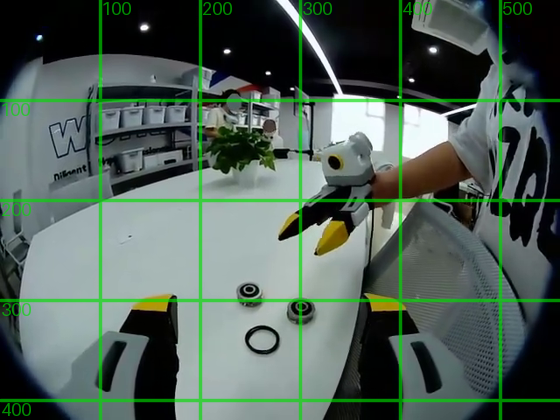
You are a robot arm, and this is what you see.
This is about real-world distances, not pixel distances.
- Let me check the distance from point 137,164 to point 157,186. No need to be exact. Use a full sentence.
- The distance from point 137,164 to point 157,186 is 138 cm.
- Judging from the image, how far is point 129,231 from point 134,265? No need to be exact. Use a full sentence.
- The segment joining point 129,231 and point 134,265 has a length of 20 cm.
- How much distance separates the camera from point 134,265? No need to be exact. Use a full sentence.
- Along the camera's viewing axis, point 134,265 is 32 cm out.
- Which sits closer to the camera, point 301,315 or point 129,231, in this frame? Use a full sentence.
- Checking point 301,315 against point 129,231, the one with less depth is point 301,315.
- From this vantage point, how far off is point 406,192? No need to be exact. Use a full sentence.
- In camera coordinates, point 406,192 has a depth of 27 cm.
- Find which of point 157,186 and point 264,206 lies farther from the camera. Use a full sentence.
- Comparing point 264,206 and point 157,186, the more distant object is point 157,186.
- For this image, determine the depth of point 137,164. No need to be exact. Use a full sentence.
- Relative to the camera, point 137,164 sits at a depth of 175 cm.
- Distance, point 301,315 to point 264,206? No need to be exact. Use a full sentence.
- Point 301,315 and point 264,206 are 47 cm apart.
